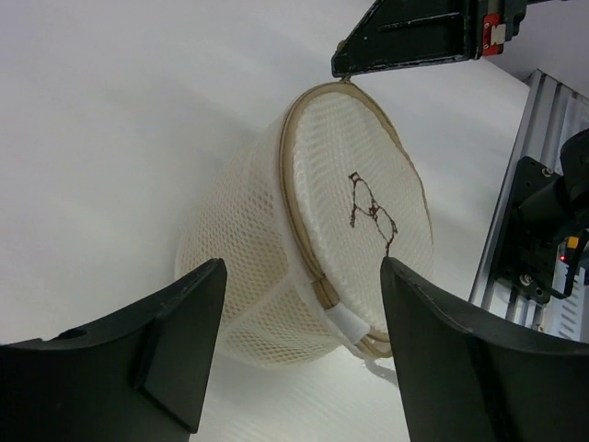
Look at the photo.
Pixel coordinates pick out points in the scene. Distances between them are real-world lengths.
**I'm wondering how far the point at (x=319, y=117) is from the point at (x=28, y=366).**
18.1 cm.

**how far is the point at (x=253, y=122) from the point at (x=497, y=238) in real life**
31.3 cm.

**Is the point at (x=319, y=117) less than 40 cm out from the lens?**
Yep.

